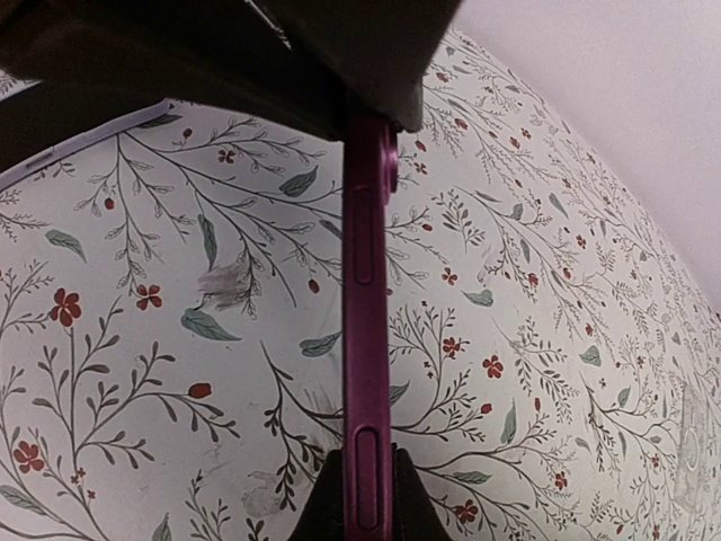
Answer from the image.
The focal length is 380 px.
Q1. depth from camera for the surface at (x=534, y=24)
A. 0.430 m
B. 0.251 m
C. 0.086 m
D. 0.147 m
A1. A

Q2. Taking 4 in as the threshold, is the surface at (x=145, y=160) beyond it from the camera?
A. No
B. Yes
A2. B

